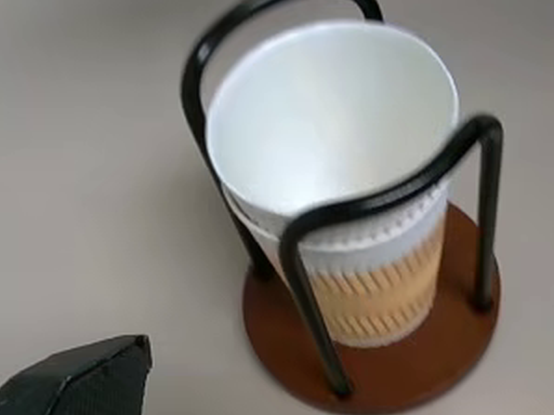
### Farther one, the surface at (268, 222) or the surface at (229, 285)?
the surface at (229, 285)

### Estimate the real-world distance between the surface at (339, 237) and the surface at (268, 222). A rough figure will do.
2cm

### Estimate the true distance between the surface at (303, 226) and the surface at (419, 226). A rough figure will do.
4cm

### Camera distance of the surface at (253, 205)? A rough figure will do.
20cm

### Taking depth into account, what's the distance between the surface at (396, 200) and the surface at (229, 285)? A rough figure will do.
15cm

